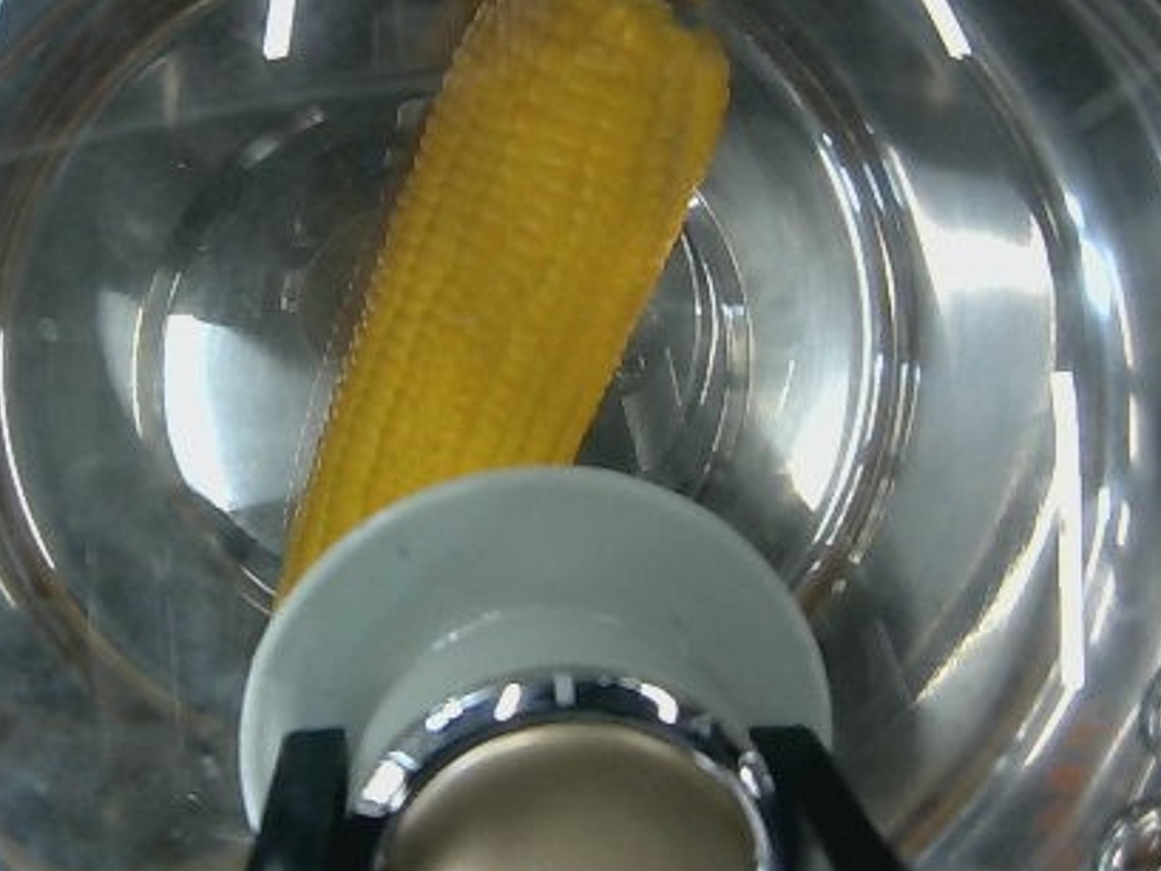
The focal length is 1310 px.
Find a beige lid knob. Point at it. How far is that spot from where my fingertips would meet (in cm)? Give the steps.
Where the fingertips would meet: pixel (549, 799), depth: about 16.0 cm
Beige lid knob: pixel (571, 863), depth: about 12.6 cm
Ahead = object depth - fingertip depth = 12.6 - 16.0 = -3.4 cm
Right of the fingertips: about 0.0 cm
Down from the fingertips: about -0.6 cm
Distance = sqrt(ahead^2 + right^2 + down^2) = sqrt((-3.4)^2 + 0.0^2 + (-0.6)^2) = 3.5 cm
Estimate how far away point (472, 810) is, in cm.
12.6
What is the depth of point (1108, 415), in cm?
20.9
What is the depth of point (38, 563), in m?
0.248
